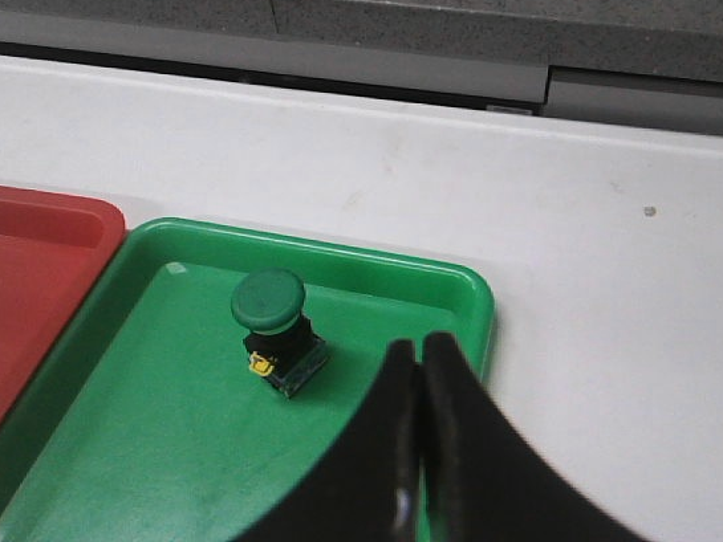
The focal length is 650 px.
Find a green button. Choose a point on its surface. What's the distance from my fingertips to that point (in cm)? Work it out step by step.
Where the fingertips would meet: pixel (431, 387), depth ≈ 11.7 cm
Green button: pixel (267, 300), depth ≈ 33.9 cm
Forward = object depth - fingertip depth = 33.9 - 11.7 = 22.2 cm
Right of the fingertips ≈ -8.0 cm
Down from the fingertips ≈ 1.6 cm
Distance = √(forward² + right² + down²) = √(22.2² + (-8.0)² + 1.6²) = 23.7 cm
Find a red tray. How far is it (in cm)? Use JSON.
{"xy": [57, 240], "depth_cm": 47.0}
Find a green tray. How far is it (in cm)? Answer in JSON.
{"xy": [167, 441], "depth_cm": 36.9}
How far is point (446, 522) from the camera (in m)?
0.066
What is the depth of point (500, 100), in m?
0.566
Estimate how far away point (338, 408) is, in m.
0.381
